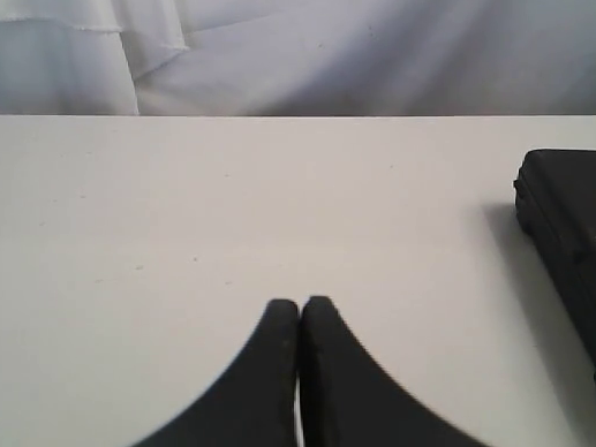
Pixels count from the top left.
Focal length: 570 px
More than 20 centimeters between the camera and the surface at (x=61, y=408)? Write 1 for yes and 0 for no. 1
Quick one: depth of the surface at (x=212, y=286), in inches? Around 16.7 inches.
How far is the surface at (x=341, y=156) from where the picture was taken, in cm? About 59.9 centimeters.
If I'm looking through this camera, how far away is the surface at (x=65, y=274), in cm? About 43.8 centimeters.
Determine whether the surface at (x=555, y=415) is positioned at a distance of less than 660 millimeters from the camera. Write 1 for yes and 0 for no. 1
